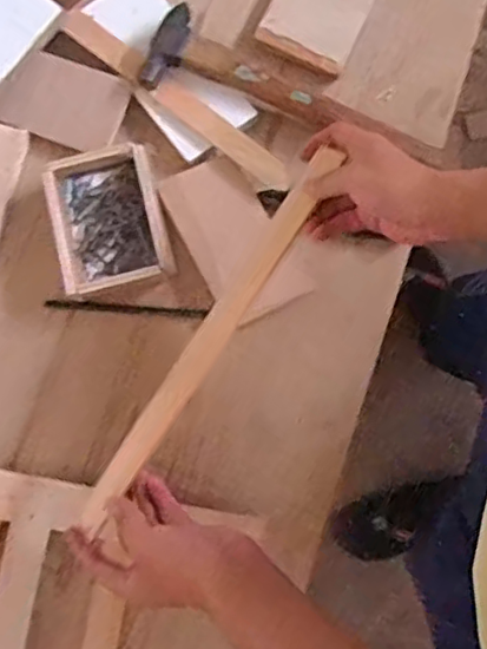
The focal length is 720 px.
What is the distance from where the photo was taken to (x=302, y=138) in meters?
0.685

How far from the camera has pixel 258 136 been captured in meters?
0.701

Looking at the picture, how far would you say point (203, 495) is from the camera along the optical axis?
2.185ft

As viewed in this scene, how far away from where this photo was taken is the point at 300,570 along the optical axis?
2.146 feet

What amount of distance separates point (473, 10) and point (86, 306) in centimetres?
50.4

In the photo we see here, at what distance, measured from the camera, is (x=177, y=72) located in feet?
2.344

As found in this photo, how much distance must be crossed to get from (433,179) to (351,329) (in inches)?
9.09

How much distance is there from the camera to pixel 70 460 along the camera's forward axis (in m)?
0.686

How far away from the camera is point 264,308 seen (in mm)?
687

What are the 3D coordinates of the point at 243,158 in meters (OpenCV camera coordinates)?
(0.002, -0.162, 0.690)

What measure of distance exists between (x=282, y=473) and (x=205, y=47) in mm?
413

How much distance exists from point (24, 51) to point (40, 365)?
31.0 cm

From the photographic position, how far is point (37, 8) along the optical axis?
71.2cm

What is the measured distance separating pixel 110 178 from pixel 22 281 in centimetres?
13.1

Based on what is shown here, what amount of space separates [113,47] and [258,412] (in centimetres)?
38.7

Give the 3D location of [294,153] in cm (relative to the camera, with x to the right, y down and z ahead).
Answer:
(5.0, -16.6, 68.2)

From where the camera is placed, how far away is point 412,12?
0.722 meters

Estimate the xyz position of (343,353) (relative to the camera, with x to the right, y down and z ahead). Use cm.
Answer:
(9.9, 2.6, 69.6)
